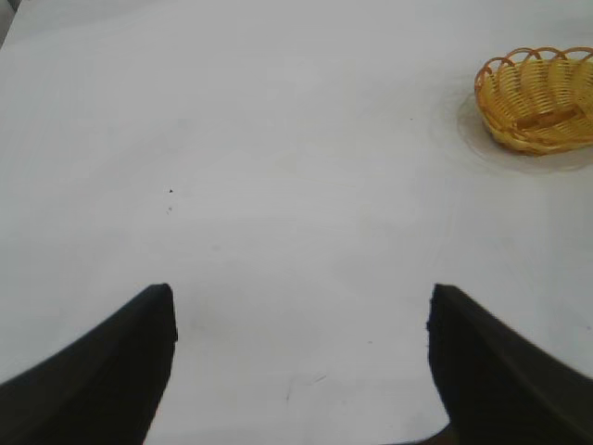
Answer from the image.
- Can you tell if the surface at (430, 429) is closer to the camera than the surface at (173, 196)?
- Yep.
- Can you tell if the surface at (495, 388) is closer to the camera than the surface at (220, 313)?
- Yep.
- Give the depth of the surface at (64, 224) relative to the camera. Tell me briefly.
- About 0.406m.
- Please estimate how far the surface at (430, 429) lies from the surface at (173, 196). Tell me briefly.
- Around 0.275m, point to point.
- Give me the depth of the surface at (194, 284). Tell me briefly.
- The surface at (194, 284) sits about 0.376m away.
